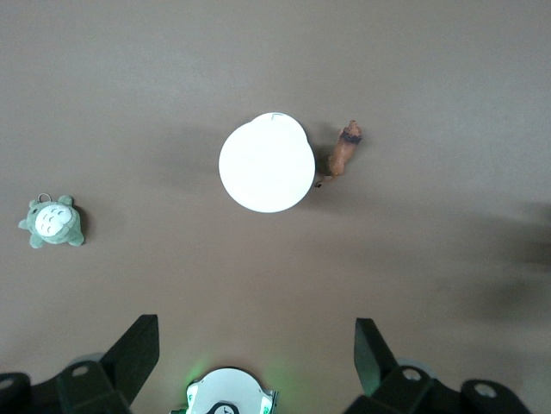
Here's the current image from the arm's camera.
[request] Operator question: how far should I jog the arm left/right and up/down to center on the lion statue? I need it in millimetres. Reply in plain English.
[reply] Needs 121 mm right and 121 mm up to point at the lion statue.
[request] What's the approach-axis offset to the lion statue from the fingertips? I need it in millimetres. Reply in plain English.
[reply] Roughly 409 mm.
